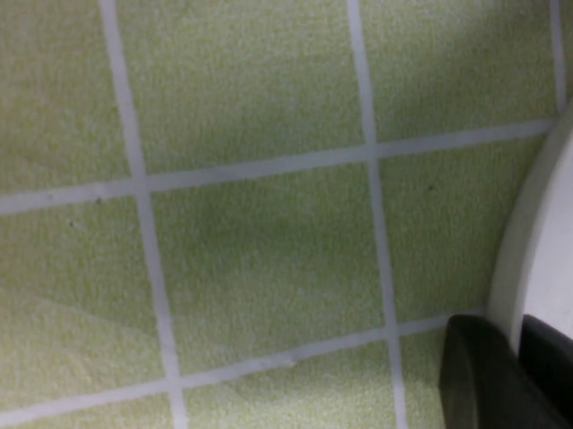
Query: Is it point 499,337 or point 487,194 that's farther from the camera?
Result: Probably point 487,194.
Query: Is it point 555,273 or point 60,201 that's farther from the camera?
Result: Probably point 555,273.
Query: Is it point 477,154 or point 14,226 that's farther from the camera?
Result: Probably point 477,154.
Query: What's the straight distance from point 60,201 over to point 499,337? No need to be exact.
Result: They're about 8 cm apart.
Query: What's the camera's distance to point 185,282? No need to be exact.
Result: The camera is 11 cm from point 185,282.
